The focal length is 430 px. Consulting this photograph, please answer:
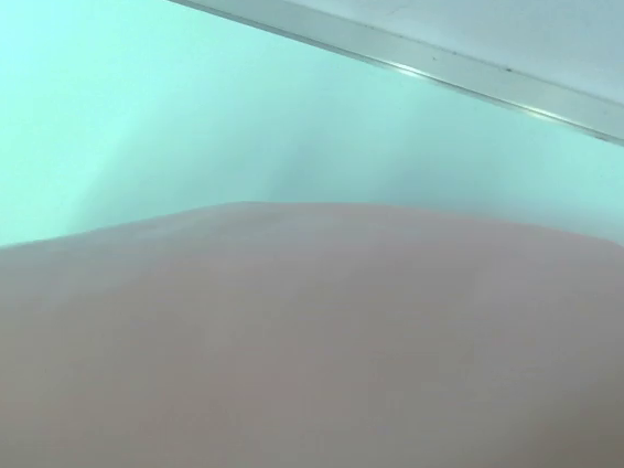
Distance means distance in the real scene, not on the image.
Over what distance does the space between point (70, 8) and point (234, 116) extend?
0.457ft

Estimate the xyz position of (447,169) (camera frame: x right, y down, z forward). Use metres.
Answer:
(0.072, -0.035, 0.232)

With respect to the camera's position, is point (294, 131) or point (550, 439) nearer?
point (550, 439)

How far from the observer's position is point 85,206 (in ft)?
0.737

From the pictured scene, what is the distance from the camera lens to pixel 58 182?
9.01 inches

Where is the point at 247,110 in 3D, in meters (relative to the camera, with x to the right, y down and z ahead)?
(-0.038, -0.071, 0.242)

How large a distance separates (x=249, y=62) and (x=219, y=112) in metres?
0.038

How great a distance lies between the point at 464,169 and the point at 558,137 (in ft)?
0.190

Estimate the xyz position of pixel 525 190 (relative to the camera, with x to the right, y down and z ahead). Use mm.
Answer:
(112, -23, 228)

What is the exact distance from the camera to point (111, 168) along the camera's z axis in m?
0.231

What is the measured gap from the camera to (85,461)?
9.1 cm

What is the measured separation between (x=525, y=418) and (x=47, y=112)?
0.901 ft

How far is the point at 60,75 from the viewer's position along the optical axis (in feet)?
0.818

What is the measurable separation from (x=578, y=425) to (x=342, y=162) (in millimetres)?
181

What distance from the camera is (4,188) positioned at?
0.748 feet

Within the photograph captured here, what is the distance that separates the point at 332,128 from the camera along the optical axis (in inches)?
9.42

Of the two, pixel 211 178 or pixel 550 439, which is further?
pixel 211 178

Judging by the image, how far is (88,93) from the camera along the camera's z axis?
246 millimetres

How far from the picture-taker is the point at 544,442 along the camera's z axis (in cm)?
8.0

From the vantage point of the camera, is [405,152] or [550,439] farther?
[405,152]

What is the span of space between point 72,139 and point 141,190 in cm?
5.5
